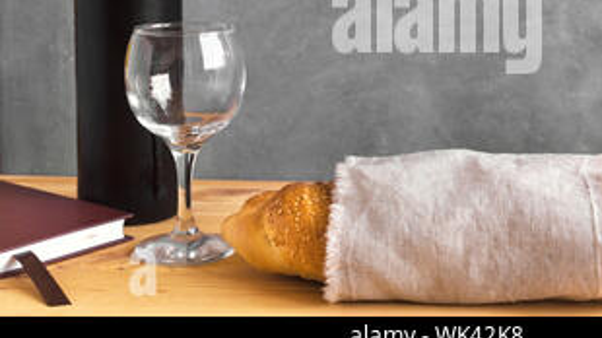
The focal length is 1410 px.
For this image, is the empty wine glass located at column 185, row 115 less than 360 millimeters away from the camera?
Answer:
No.
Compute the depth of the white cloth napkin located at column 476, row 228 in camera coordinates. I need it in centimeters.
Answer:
About 83.9 centimeters.
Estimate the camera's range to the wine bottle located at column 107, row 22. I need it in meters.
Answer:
About 0.965 meters.
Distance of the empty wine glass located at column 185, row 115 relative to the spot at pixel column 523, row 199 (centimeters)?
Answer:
About 22.0 centimeters.
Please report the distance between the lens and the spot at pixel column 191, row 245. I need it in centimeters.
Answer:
About 92.6 centimeters.
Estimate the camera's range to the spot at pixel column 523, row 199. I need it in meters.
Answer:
About 0.846 meters.
